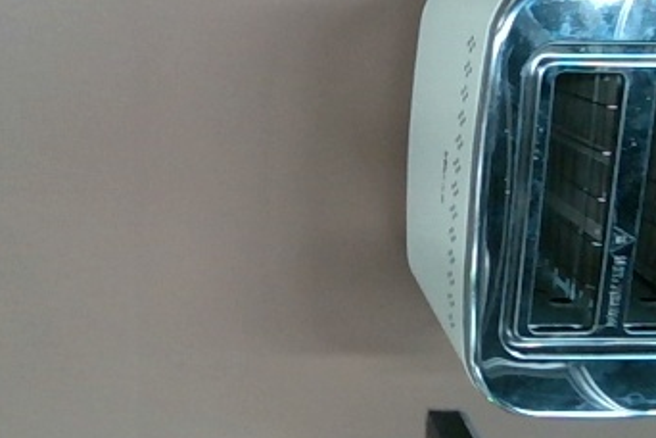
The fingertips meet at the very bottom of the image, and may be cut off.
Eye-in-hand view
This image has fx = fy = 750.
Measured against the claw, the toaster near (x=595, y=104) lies right.
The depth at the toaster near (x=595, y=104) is 15.1 inches.
